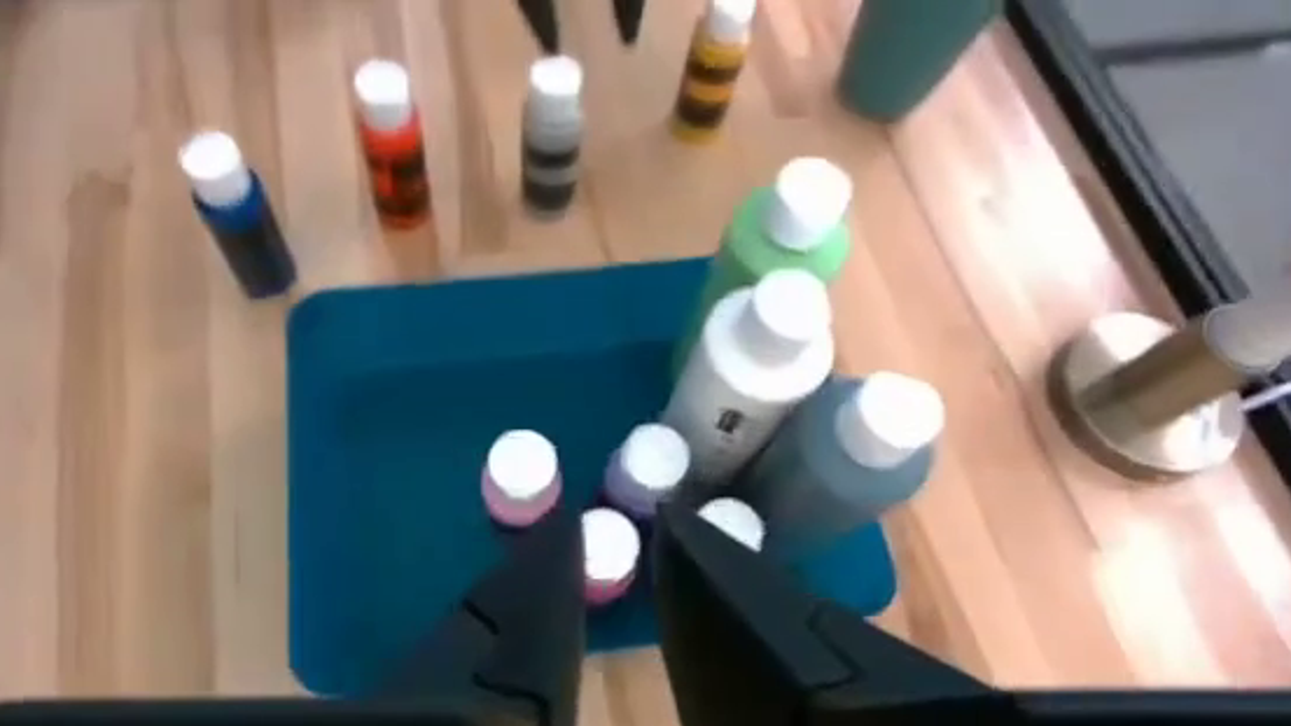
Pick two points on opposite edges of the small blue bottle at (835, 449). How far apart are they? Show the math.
Physical size ≈ 4.7 cm
Edge pixels: (805, 402), (878, 516)
Apparent size = √((878 − 805)² + (516 − 402)²) = 135 px
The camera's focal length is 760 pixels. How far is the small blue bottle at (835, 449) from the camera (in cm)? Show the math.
Depth = focal length × physical size ÷ apparent size = 760 × 4.7 ÷ 135 = 26.5 cm
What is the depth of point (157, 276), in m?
0.44
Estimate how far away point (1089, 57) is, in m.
0.55
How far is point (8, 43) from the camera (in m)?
0.51
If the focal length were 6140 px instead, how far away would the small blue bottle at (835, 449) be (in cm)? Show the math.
Depth = focal length × physical size ÷ apparent size = 6140 × 4.7 ÷ 135 = 213.8 cm
